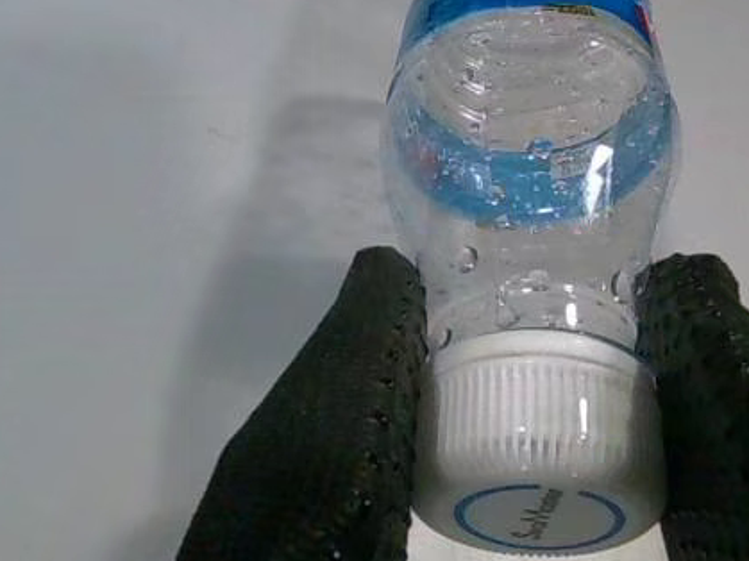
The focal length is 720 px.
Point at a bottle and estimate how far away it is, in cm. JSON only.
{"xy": [531, 125], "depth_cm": 10.9}
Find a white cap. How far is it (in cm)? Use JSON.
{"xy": [538, 420], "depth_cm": 7.7}
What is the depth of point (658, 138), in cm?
11.4
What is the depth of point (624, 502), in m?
0.08
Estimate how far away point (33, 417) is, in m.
0.14
